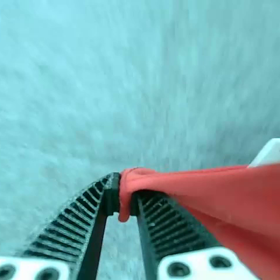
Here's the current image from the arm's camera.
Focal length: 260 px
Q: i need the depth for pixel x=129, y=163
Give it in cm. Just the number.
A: 30.7
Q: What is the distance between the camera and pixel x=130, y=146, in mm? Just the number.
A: 310
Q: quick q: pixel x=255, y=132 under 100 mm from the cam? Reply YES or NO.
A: NO.
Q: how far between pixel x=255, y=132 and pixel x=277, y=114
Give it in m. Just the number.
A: 0.033
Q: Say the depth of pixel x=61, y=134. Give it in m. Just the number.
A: 0.323
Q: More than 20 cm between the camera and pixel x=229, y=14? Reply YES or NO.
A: YES.
